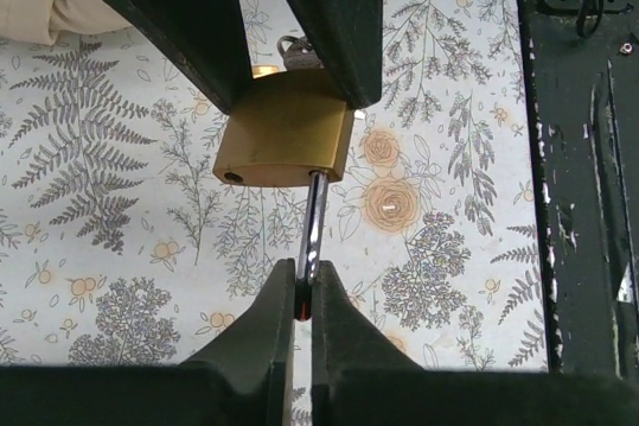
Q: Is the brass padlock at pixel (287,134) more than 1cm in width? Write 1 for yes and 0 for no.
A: 1
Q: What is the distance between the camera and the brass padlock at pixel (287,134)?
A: About 133mm
